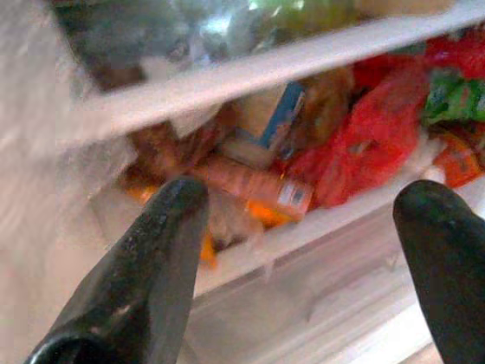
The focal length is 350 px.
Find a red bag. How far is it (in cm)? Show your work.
Position in the image: (376, 139)
Endpoints: (315, 192), (428, 92)
Apparent size = √((428 − 315)² + (192 − 92)²) = 151 px
Physical size ≈ 17.0 cm
Distance from the camera = focal length × physical size / apparent size = 350 × 17.0 / 151 = 39.4 cm
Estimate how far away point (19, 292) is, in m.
0.155
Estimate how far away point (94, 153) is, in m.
0.205
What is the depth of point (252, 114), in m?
0.363
